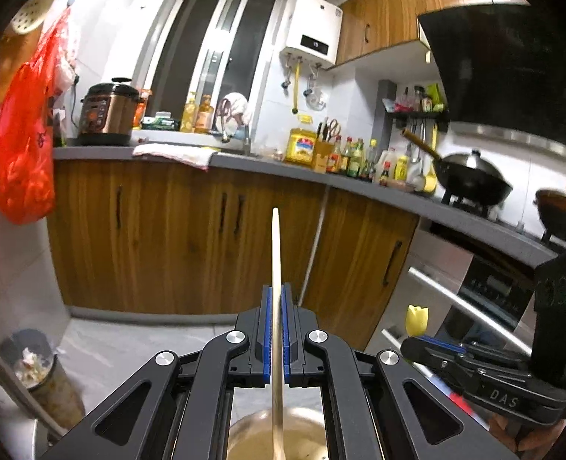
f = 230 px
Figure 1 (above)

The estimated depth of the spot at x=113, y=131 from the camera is 26.9 inches.
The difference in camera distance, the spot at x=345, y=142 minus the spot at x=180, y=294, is 12.1 inches.
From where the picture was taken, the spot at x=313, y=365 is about 2.6 inches away.
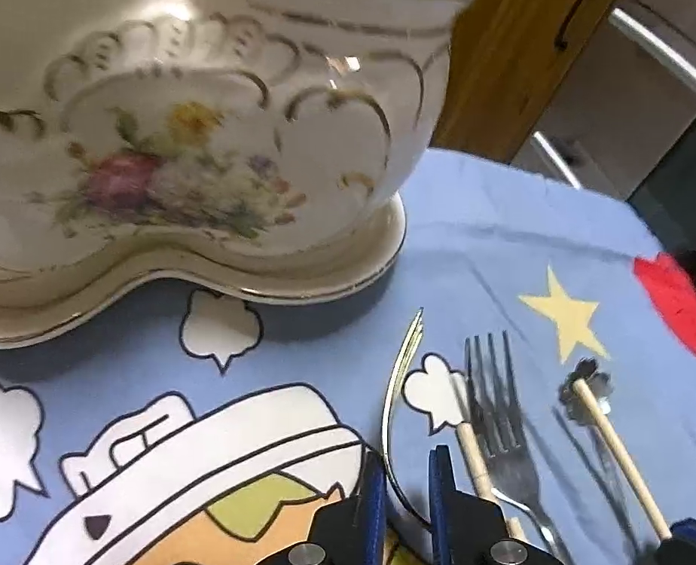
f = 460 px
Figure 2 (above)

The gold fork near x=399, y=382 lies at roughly 6.3 inches from the camera.
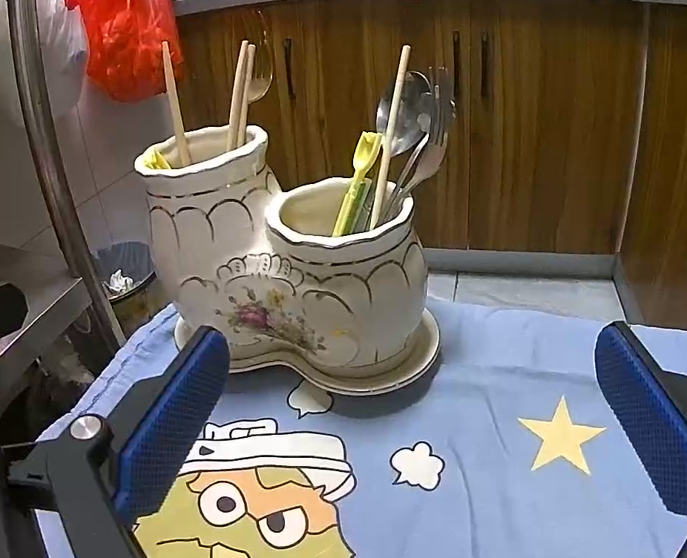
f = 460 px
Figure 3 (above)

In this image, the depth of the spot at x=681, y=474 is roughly 2.4 inches.
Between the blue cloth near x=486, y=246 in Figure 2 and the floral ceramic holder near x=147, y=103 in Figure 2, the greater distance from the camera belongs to the blue cloth.
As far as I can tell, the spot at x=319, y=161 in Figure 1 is 52.6 inches from the camera.
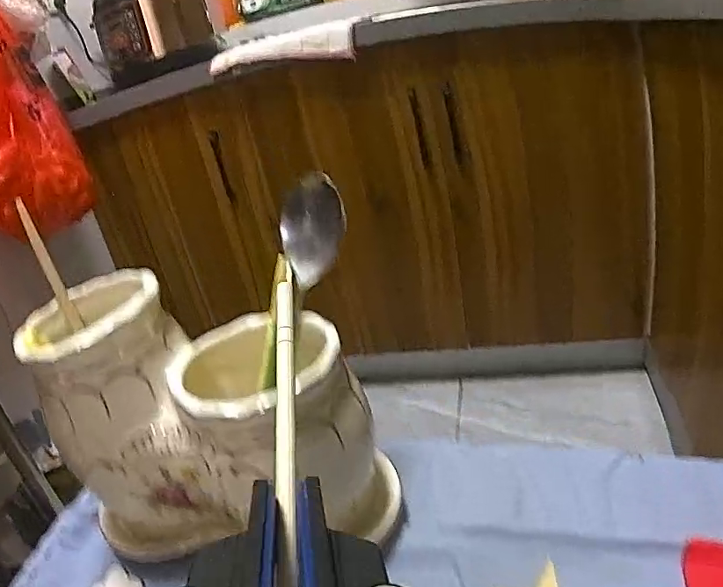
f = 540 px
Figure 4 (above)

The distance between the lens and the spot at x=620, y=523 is 9.7 inches.
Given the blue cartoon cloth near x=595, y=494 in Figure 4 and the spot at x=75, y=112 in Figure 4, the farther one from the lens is the spot at x=75, y=112 in Figure 4.
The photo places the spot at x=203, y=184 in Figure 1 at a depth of 31.2 inches.
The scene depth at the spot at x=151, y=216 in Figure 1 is 29.4 inches.
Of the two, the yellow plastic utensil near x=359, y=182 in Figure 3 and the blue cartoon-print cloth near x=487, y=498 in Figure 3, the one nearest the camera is the blue cartoon-print cloth.
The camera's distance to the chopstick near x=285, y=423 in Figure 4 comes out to 5.3 inches.
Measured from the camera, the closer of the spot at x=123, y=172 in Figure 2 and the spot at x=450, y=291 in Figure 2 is the spot at x=123, y=172 in Figure 2.
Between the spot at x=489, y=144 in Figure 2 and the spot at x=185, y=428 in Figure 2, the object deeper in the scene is the spot at x=489, y=144 in Figure 2.
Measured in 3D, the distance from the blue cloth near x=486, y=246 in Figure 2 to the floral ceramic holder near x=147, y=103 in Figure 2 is 6.5 inches.
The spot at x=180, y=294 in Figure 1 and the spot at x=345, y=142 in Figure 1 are 45.5 inches apart.
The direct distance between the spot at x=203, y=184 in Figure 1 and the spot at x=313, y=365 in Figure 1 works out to 32.0 inches.
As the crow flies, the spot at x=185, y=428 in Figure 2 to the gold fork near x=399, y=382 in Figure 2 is 3.0 inches.
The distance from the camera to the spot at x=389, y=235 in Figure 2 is 6.9 inches.
